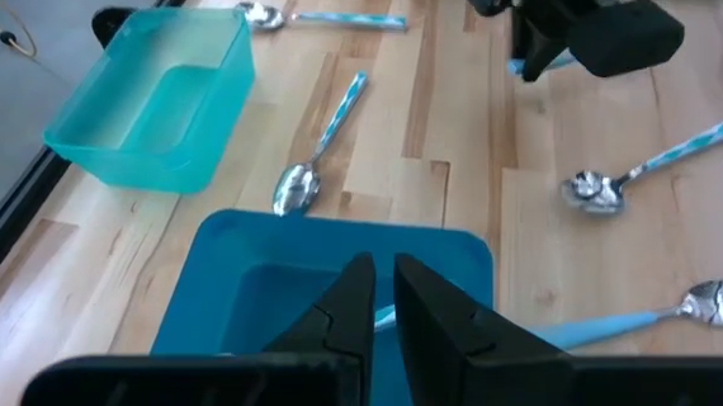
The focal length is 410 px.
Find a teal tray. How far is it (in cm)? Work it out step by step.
Location: (141, 126)
Edges: (110, 184), (213, 9)
Size in the image = √((213 − 110)² + (184 − 9)²) = 203 px
True size ≈ 19.9 cm
Depth = focal length × true size / size in the image = 410 × 19.9 / 203 = 40.2 cm
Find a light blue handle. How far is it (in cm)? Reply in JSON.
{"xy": [386, 22], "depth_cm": 46.4}
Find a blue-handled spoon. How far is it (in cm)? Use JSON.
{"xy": [591, 189], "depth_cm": 31.5}
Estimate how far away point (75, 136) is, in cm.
35.6
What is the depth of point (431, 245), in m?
0.27
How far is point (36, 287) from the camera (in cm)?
32.8
